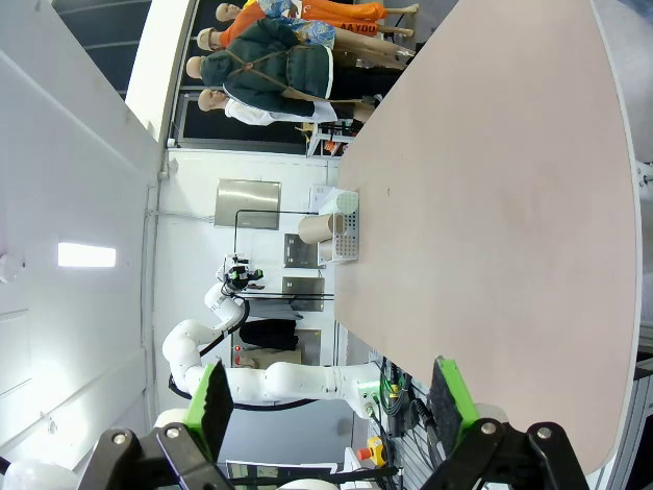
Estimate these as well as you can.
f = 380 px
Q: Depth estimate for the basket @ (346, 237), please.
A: 111 cm
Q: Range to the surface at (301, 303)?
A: 443 cm
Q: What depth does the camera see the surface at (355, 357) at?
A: 417 cm
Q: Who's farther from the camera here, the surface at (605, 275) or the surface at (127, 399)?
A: the surface at (127, 399)
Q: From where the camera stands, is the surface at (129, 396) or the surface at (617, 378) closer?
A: the surface at (617, 378)
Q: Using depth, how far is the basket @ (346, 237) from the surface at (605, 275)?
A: 88 cm
